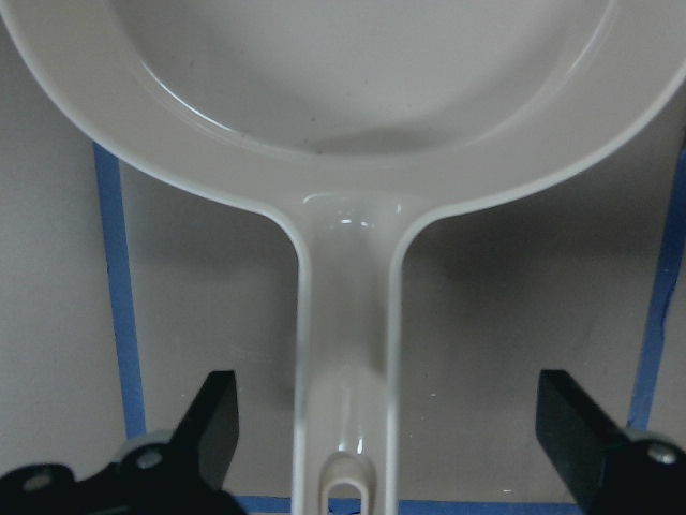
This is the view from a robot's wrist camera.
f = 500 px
[request] Estimate how far from the lens pixel (34, 241) is.
A: 5.6 inches B: 8.4 inches
[reply] B: 8.4 inches
[request] Find the distance between pixel (321, 230) and the camera.
A: 1.4 inches B: 6.6 inches C: 3.0 inches
[reply] B: 6.6 inches
[request] Along the viewing direction, how far away is pixel (539, 219)?
A: 8.2 inches B: 4.5 inches
[reply] A: 8.2 inches
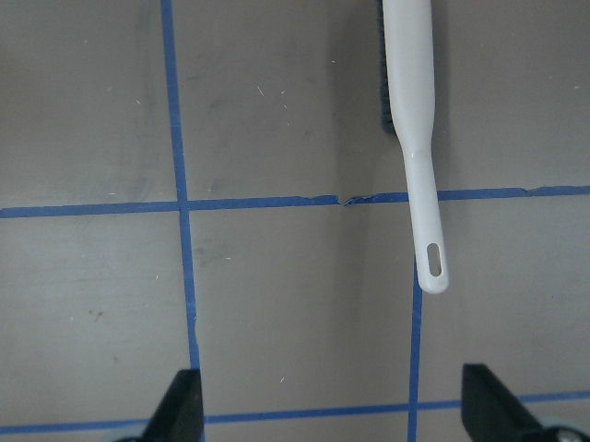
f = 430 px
[request] Estimate how far from the lens pixel (567, 80) is.
A: 32.5 inches B: 130.3 inches C: 65.1 inches D: 16.2 inches
[reply] D: 16.2 inches
[request] Find the distance between pixel (205, 357) and the camera.
A: 4.2 inches B: 18.0 inches C: 2.1 inches D: 8.7 inches
[reply] B: 18.0 inches
[request] Along the viewing direction, how far away is pixel (388, 381)?
A: 11.6 inches B: 18.7 inches
[reply] B: 18.7 inches
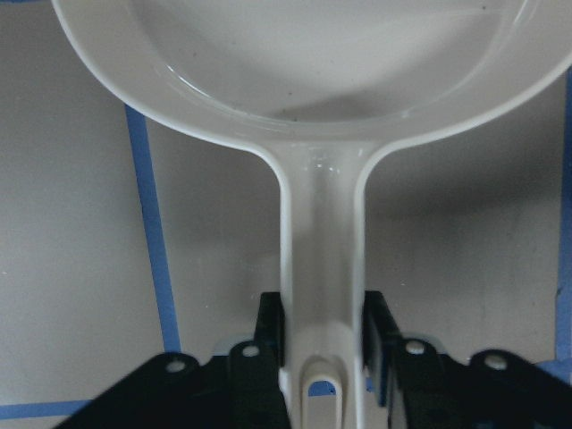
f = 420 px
[request] Estimate how far from the lens pixel (354, 169) is.
A: 3.1 inches B: 6.1 inches C: 12.2 inches D: 1.5 inches
[reply] B: 6.1 inches
[request] Find the distance between pixel (326, 167) and the camera.
A: 9.0 inches B: 6.3 inches C: 18.5 inches D: 12.9 inches
[reply] B: 6.3 inches
[request] Along the viewing direction, how far away is pixel (43, 140)?
A: 17.0 inches B: 4.7 inches C: 8.9 inches D: 2.4 inches
[reply] C: 8.9 inches
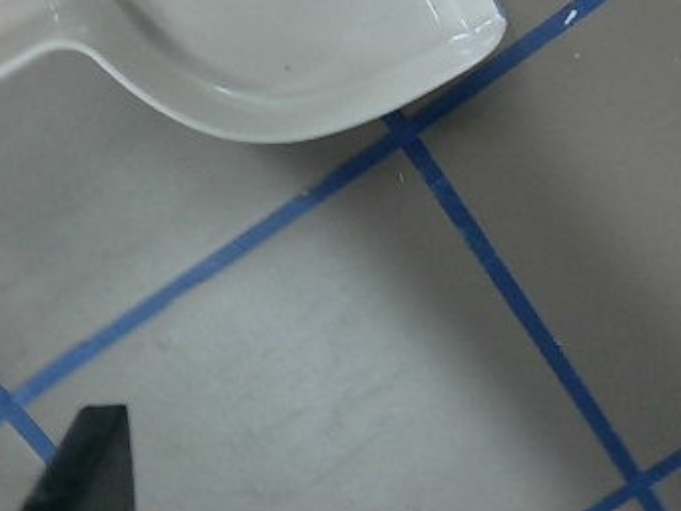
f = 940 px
[request] Estimate how far from the lens pixel (8, 132) is.
A: 4.6 inches B: 8.9 inches C: 17.1 inches
[reply] C: 17.1 inches
[request] Find the distance between pixel (2, 424) and the camera.
A: 9.7 inches B: 18.7 inches
[reply] B: 18.7 inches
[request] Along the viewing direction, how far away is pixel (380, 476)?
A: 19.7 inches B: 12.2 inches
[reply] A: 19.7 inches
